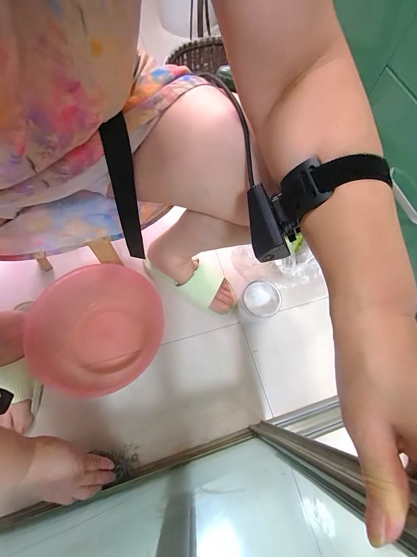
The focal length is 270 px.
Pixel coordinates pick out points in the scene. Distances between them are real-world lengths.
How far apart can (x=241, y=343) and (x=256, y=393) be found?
10.7 cm

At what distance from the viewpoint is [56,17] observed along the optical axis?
0.539 ft

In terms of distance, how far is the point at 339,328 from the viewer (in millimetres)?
175

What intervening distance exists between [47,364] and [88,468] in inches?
7.94

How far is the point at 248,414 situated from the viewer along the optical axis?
0.537m

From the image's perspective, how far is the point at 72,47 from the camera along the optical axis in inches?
7.09

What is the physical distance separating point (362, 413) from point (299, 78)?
0.807ft

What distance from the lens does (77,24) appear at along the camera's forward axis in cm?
17.0

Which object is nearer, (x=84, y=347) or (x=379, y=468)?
(x=379, y=468)

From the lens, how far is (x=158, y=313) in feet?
1.721

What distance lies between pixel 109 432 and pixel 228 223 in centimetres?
45.5

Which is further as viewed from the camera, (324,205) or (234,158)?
(234,158)

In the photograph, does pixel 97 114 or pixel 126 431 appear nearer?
pixel 97 114

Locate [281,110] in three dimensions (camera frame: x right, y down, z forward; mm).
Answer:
(60, -139, 220)

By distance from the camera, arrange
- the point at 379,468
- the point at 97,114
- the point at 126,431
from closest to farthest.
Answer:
the point at 379,468, the point at 97,114, the point at 126,431

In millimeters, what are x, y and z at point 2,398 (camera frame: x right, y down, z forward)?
(-277, 161, 357)

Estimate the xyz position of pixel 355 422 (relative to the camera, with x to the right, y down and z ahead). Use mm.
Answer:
(84, 82, 151)

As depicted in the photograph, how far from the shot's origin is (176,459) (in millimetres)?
497

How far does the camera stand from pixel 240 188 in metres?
0.299

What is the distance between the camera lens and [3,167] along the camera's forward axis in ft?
0.659

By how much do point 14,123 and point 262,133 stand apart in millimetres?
195

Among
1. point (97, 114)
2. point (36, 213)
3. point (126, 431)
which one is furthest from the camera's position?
point (126, 431)

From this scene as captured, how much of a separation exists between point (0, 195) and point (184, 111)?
22.5 centimetres
